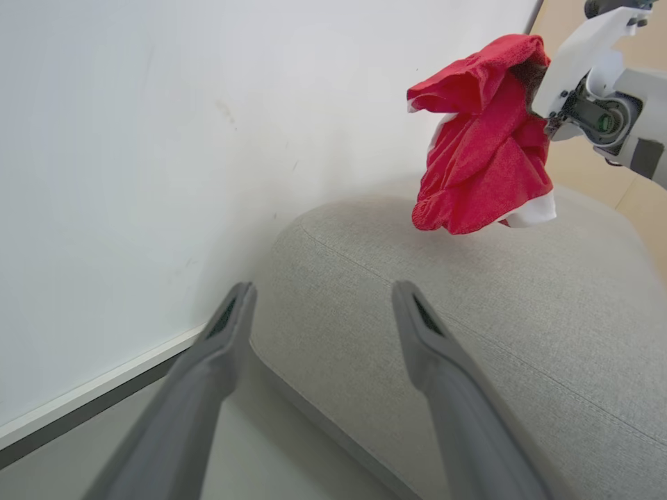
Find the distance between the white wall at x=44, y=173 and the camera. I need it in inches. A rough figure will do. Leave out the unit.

12

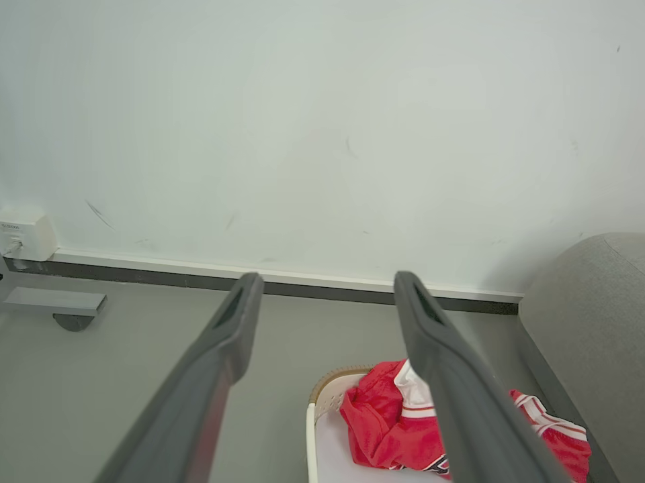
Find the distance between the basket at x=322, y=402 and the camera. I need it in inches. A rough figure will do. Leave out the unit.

18

